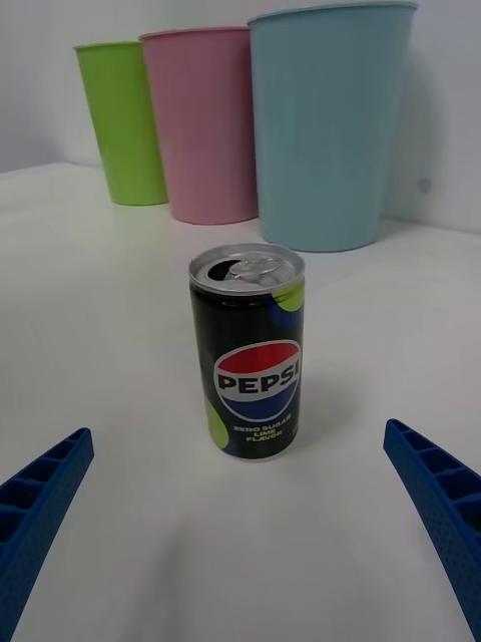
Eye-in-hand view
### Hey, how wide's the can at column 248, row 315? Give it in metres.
0.048 metres

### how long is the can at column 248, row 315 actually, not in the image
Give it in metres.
0.110 metres

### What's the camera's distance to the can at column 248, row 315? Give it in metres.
0.159 metres

